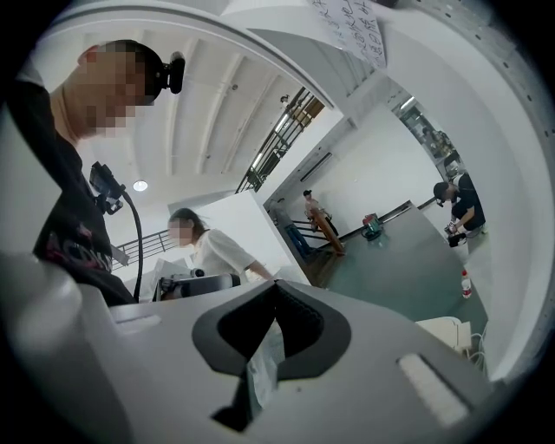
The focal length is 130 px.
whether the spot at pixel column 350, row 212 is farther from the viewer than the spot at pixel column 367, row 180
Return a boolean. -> true
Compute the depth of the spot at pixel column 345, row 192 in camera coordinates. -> 11.7 ft
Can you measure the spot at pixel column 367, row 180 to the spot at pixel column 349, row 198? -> 2.3 ft
